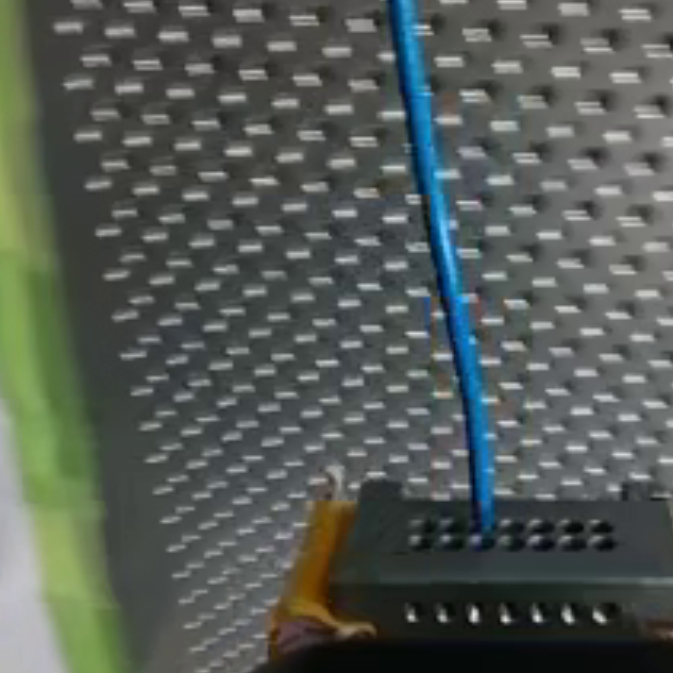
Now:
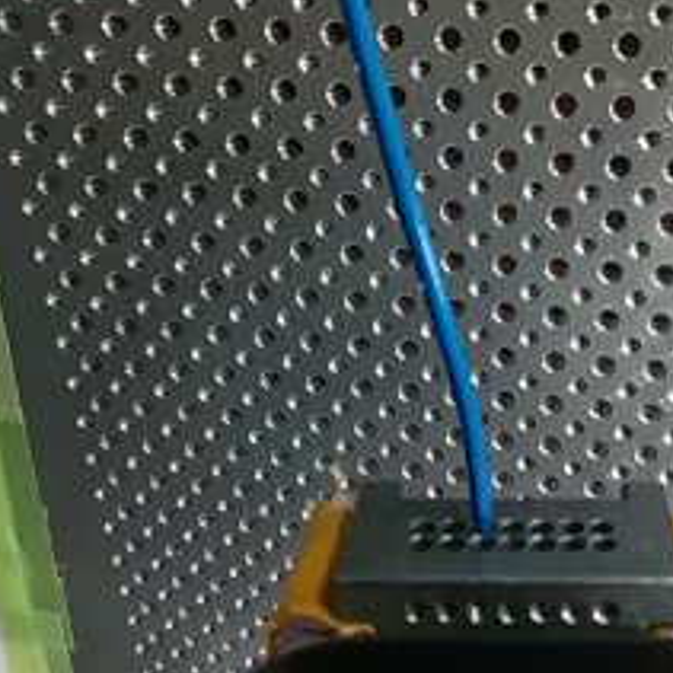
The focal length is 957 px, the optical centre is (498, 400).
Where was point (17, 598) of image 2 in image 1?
[44, 461]
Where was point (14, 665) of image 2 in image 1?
[39, 532]
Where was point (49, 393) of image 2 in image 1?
[79, 240]
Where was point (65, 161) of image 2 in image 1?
out of view
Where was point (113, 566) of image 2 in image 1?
[145, 431]
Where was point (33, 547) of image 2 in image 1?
[60, 408]
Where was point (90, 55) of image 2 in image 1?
out of view
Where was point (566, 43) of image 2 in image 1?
out of view
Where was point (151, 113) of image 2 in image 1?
out of view
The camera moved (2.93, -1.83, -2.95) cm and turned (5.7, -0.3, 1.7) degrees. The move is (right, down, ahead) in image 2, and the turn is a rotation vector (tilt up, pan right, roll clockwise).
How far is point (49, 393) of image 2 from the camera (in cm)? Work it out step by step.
Match in image 1: (79, 240)
Lens distortion: small
Corrected for the turn = (79, 240) rotated by (-5.7, 0.3, -1.7) degrees = (86, 349)
Disparity in y = 349 - 393 = -44 px
Pixels from centre = 349 - 400 = -51 px
Depth = (focal length * move down - pixels from centre * move ahead) / disparity = (957 * (-1.83) - (-51) * (-2.95)) / (-44) = (-1751.31 - 150.45) / (-44) = -1901.76 / (-44) = 43.2 cm
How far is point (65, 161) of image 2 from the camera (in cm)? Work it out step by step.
Match in image 1: out of view, so can't triangulate
Estimated depth ≈ 37.2 cm
